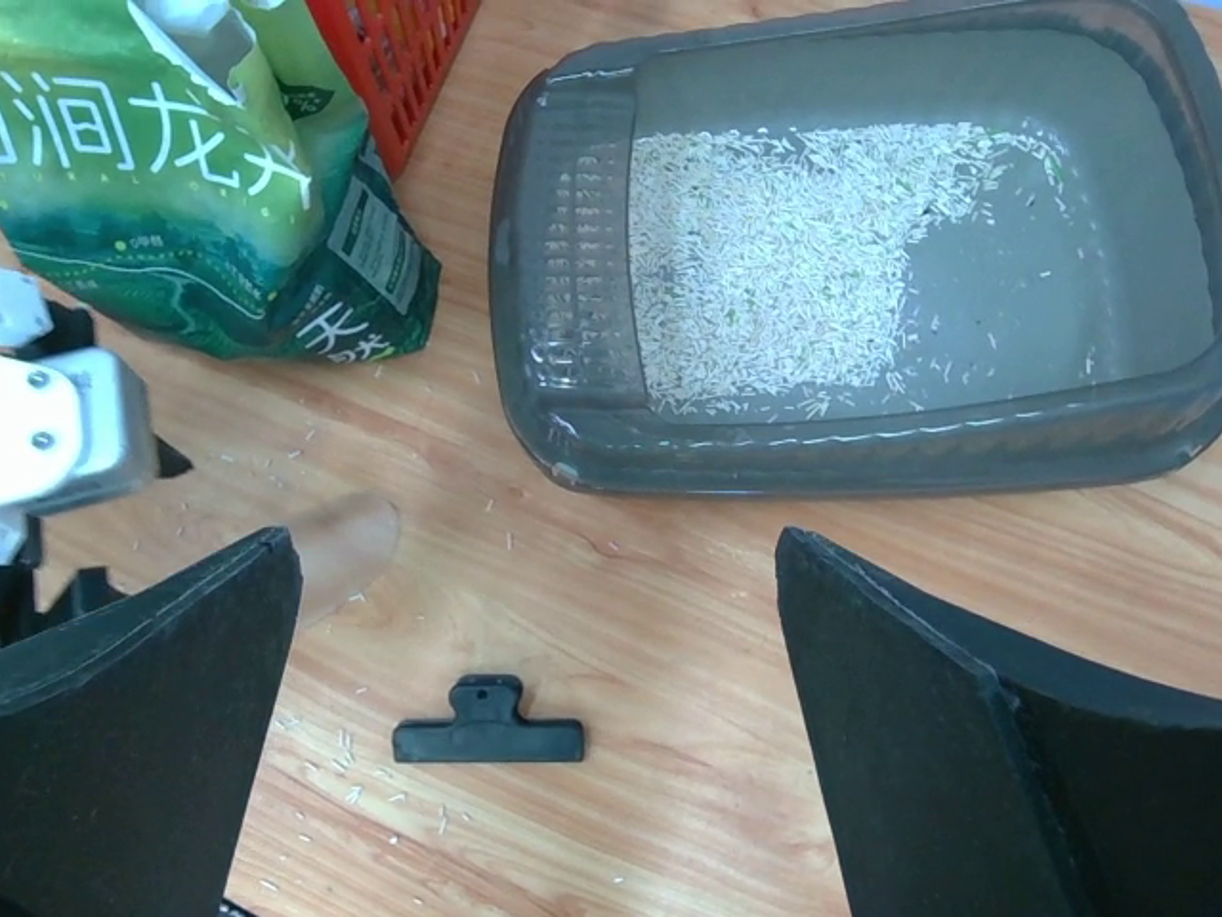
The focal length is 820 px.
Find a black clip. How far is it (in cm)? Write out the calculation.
Position in the image: (487, 736)
Edges: (489, 675), (489, 761)
Size in pixels = 761 - 675 = 86 px
Physical size: about 4.4 cm
Distance from the camera = focal length * physical size / size in pixels = 820 * 4.4 / 86 = 42.0 cm
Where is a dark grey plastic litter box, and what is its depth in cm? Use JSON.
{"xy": [1104, 281], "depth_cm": 45.3}
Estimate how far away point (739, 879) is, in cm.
40.9
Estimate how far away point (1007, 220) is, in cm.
47.3
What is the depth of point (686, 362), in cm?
47.4
